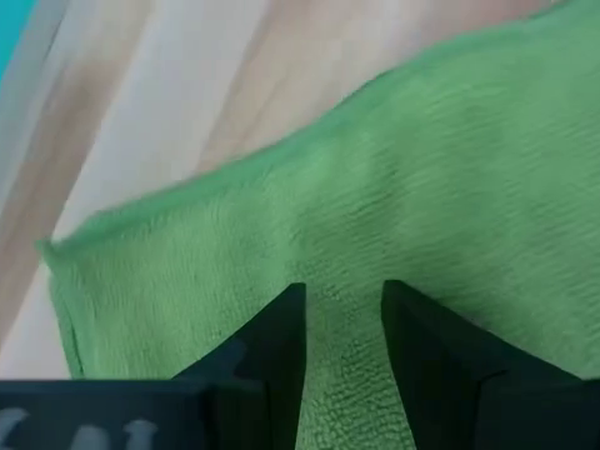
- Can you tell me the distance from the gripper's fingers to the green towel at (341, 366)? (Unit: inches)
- Roughly 0.8 inches.
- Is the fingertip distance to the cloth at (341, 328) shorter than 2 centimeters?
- Yes
